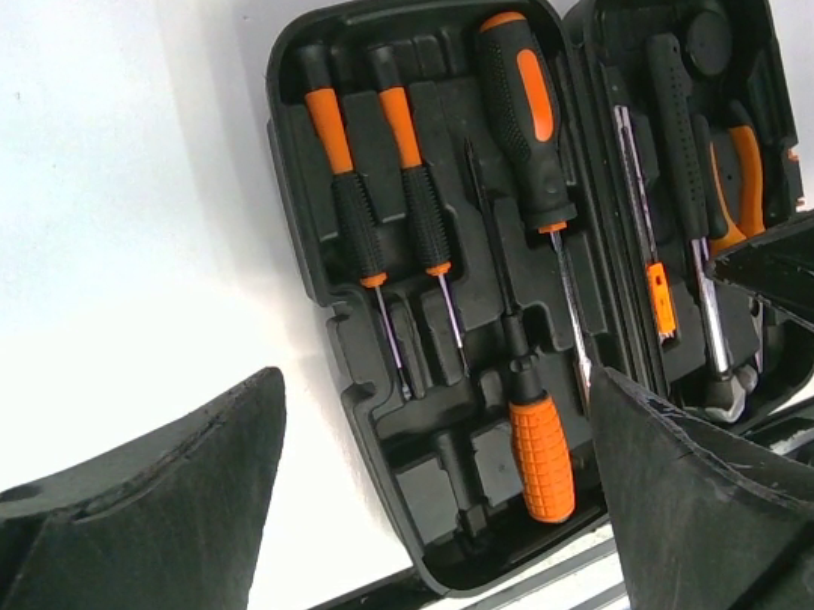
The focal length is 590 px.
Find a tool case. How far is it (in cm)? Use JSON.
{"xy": [437, 452], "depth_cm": 26.0}
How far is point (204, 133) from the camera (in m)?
0.230
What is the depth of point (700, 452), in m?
0.090
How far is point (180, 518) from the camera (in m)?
0.090
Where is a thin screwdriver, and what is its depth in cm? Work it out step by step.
Pixel: (354, 214)
Endpoints: (309, 45), (401, 392)
Apparent size = √((401 - 309)² + (392 - 45)²) = 359 px
True size ≈ 14.0 cm
Depth = focal length × true size / apparent size = 590 × 14.0 / 359 = 23.0 cm
